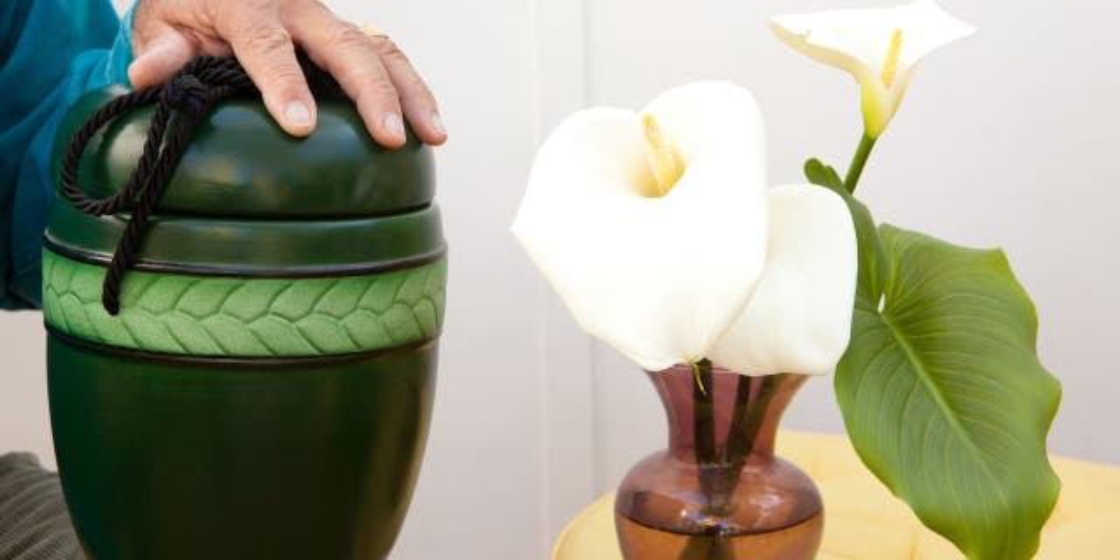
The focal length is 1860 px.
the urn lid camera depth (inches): 35.4
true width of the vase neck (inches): 2.5
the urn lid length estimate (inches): 7.2
